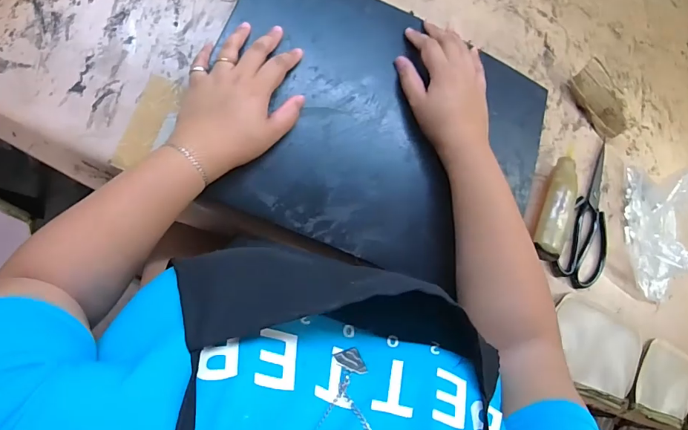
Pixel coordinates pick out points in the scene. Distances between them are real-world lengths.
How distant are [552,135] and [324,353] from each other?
464mm

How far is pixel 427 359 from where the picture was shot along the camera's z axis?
28.8cm

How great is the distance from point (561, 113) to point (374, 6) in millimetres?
299

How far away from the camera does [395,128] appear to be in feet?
1.639

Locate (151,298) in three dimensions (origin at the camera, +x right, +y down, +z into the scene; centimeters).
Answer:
(-14.0, 6.3, 31.1)

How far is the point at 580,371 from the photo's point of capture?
0.542 metres

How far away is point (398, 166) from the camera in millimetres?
492

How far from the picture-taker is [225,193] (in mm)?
450

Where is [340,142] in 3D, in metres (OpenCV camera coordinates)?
(-0.002, -0.076, 0.481)

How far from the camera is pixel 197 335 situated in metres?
0.248

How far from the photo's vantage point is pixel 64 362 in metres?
0.196

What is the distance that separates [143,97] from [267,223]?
0.640 feet

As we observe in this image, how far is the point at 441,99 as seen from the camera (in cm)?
46.6

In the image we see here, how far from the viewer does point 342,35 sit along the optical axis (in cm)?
48.9

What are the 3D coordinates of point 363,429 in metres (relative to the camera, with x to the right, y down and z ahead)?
(0.016, 0.118, 0.236)
